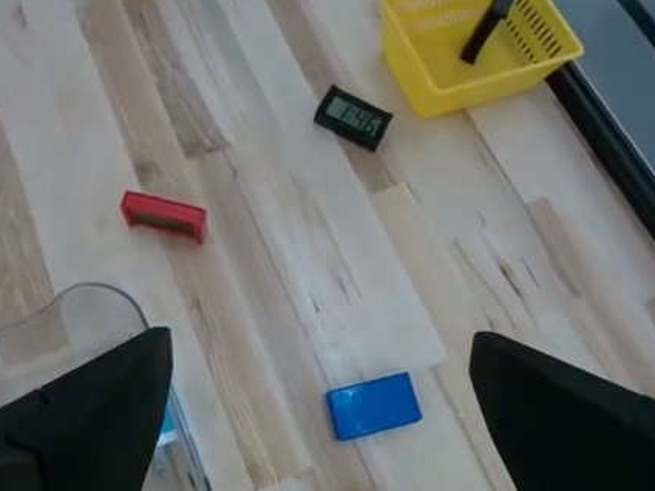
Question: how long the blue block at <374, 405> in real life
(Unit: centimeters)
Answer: I'd guess 6.4 centimeters.

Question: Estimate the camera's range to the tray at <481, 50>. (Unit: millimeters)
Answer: Somewhere near 495 millimeters.

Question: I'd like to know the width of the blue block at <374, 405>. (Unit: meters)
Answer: 0.035 meters or so.

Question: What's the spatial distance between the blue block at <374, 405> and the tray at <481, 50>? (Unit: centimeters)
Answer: Looks like 36.9 centimeters.

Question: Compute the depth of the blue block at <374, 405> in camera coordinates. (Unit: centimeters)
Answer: Its depth is about 35.7 centimeters.

